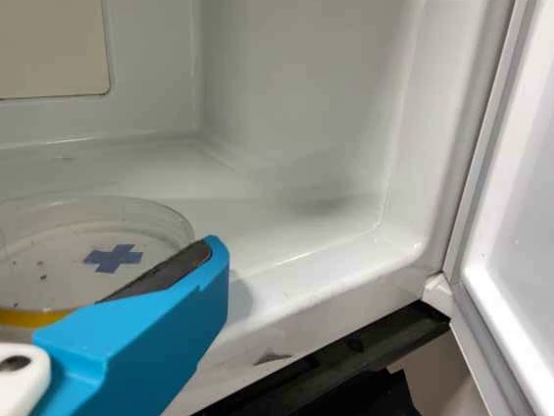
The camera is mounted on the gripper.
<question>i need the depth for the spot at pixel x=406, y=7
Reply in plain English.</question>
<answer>The spot at pixel x=406, y=7 has a depth from the camera of 22.0 centimeters.</answer>
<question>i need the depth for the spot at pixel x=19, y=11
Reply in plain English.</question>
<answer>The spot at pixel x=19, y=11 has a depth from the camera of 29.9 centimeters.</answer>
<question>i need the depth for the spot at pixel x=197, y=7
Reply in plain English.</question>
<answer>The spot at pixel x=197, y=7 has a depth from the camera of 36.6 centimeters.</answer>
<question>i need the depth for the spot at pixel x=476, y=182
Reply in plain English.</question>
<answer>The spot at pixel x=476, y=182 has a depth from the camera of 21.3 centimeters.</answer>
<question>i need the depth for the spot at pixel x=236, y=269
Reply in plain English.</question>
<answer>The spot at pixel x=236, y=269 has a depth from the camera of 22.1 centimeters.</answer>
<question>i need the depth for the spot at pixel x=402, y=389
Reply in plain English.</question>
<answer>The spot at pixel x=402, y=389 has a depth from the camera of 25.3 centimeters.</answer>
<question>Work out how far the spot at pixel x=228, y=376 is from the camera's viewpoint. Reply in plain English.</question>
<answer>The z-distance from the camera to the spot at pixel x=228, y=376 is 18.7 centimeters.</answer>
